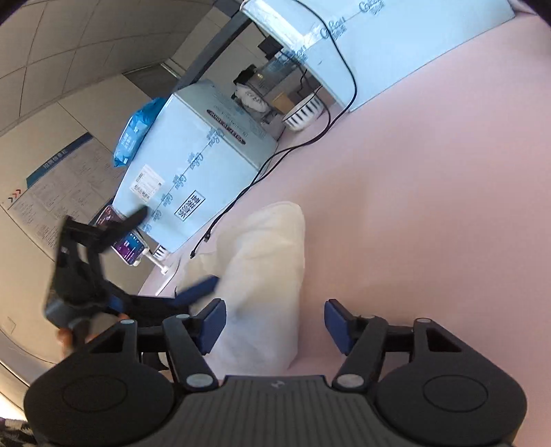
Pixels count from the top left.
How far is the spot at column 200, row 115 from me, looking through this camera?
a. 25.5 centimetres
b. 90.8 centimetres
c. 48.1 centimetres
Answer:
c
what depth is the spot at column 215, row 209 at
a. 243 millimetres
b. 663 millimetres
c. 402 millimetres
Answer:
b
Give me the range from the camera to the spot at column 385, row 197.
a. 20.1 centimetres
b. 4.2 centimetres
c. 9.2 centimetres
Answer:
a
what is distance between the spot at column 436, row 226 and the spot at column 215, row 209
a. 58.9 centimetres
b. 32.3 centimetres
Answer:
a
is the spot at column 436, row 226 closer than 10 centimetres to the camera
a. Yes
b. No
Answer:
b
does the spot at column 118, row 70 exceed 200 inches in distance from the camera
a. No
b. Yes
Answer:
a
